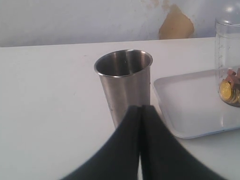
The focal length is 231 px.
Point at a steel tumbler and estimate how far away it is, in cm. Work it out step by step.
Pixel: (124, 83)
Endpoints: (104, 93), (150, 77)
Size in the image = √((150 - 104)² + (93 - 77)²) = 49 px
Physical size ≈ 7.1 cm
Depth = focal length · physical size / size in the image = 231 · 7.1 / 49 = 33.5 cm
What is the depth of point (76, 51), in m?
0.67
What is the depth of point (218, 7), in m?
0.69
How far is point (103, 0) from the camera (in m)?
0.69
